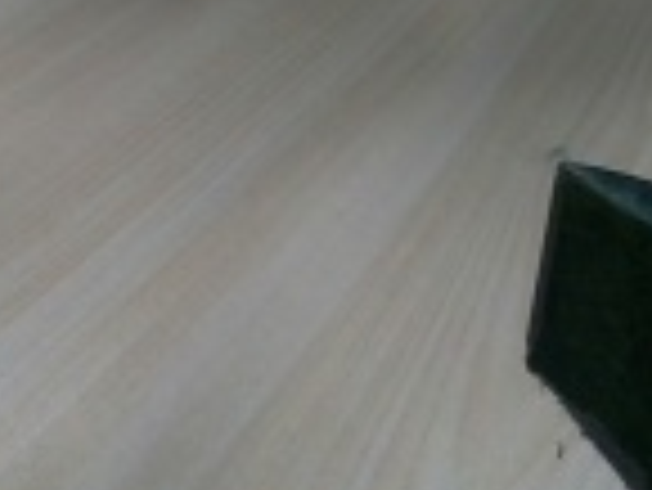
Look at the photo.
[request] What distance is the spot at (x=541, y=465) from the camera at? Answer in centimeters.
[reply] ~19.9 centimeters.
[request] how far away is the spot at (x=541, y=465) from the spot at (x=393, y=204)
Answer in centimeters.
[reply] ~6.2 centimeters.
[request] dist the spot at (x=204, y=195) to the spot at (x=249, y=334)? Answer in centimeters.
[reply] ~3.3 centimeters.
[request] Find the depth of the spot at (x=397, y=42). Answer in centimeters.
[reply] ~26.9 centimeters.
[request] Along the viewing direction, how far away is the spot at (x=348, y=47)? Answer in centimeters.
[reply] ~25.7 centimeters.
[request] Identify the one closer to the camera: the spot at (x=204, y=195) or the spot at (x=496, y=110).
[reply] The spot at (x=204, y=195).
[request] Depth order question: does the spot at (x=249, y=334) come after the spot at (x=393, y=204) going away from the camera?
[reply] No.
